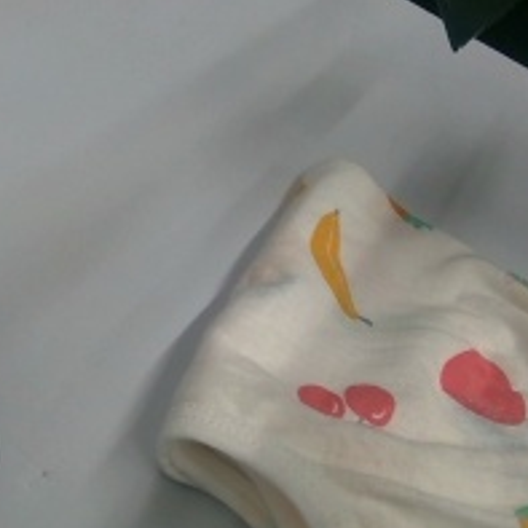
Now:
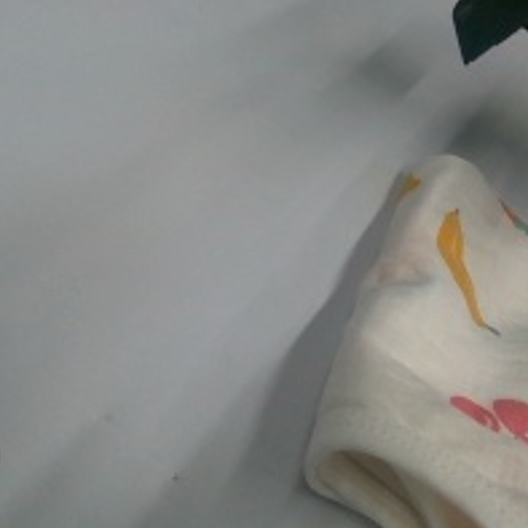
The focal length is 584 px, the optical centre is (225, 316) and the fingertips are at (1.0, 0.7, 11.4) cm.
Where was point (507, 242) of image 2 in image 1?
[393, 236]
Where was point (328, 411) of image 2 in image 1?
[174, 405]
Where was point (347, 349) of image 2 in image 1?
[202, 349]
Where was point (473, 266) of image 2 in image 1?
[349, 262]
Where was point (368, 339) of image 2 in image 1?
[218, 338]
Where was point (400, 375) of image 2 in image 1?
[243, 369]
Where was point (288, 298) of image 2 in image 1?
[168, 305]
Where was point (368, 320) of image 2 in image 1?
[222, 321]
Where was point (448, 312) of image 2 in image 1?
[312, 308]
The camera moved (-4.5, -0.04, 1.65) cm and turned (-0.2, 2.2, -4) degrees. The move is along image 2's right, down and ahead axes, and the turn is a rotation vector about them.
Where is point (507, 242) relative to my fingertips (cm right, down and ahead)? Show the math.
Match in image 1: (393, 236)
Lens distortion: small
Corrected for the turn = (393, 236) rotated by (0.2, -2.2, 4) degrees = (374, 246)
Parallax in x = 374 - 507 = -133 px
Pixels from centre = 374 - 225 = 149 px
Depth = (focal length * move right - pixels from centre * move ahead) / parallax = (584 * (-4.5) - 149 * 1.65) / (-133) = (-2628 - 245.85) / (-133) = -2873.85 / (-133) = 21.6 cm
Right of the camera = (x - centre x) * depth / focal length = (507 - 225) * 21.6 / 584 = 10.4 cm
Down from the camera = (y - centre y) * depth / focal length = (242 - 316) * 21.6 / 584 = -2.7 cm
From the fingertips = (right, down, depth) - fingertips = (10.4, -2.7, 21.6) - (1.0, 0.7, 11.4) = (9.4, -3.4, 10.2) cm
Between the fingers? no
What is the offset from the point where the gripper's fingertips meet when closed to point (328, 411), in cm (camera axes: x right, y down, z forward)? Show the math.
Match in image 1: (174, 405)
Lens distortion: small
Corrected for the turn = (174, 405) rotated by (0.2, -2.2, 4) degrees = (145, 399)
Parallax in x = 145 - 328 = -183 px
Pixels from centre = 145 - 225 = -80 px
Depth = (focal length * move right - pixels from centre * move ahead) / parallax = (584 * (-4.5) - (-80) * 1.65) / (-183) = (-2628 - (-132)) / (-183) = -2496 / (-183) = 13.6 cm
Right of the camera = (x - centre x) * depth / focal length = (328 - 225) * 13.6 / 584 = 2.4 cm
Down from the camera = (y - centre y) * depth / focal length = (411 - 316) * 13.6 / 584 = 2.2 cm
From the fingertips = (right, down, depth) - fingertips = (2.4, 2.2, 13.6) - (1.0, 0.7, 11.4) = (1.4, 1.5, 2.2) cm
Between the fingers? no
